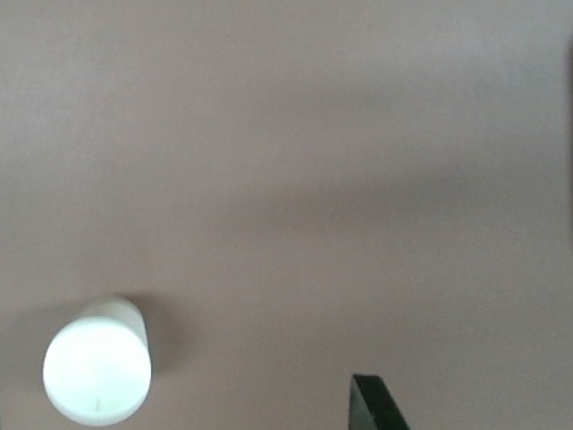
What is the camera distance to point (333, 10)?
486 millimetres

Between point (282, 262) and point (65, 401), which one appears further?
point (282, 262)

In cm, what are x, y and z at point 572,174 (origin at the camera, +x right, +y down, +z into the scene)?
(24.4, -3.5, 54.5)

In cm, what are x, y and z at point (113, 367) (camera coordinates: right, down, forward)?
(-12.6, 11.0, 42.6)

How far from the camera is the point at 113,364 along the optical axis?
1.396ft

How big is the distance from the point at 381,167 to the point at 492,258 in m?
0.129

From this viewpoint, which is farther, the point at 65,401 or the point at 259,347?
the point at 259,347

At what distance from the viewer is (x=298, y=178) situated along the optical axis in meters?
0.507

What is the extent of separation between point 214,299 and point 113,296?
0.087 m

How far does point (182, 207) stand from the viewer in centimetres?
49.5

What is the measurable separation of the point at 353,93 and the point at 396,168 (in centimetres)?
7.4

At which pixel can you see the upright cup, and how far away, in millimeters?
(96, 364), 423 millimeters

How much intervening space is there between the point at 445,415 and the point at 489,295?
11.6cm

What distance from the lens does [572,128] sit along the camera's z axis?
1.763ft

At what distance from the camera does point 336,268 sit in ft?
1.727

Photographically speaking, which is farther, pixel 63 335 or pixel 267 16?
pixel 267 16

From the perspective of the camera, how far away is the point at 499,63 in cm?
51.7

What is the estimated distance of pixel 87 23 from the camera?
0.456 metres
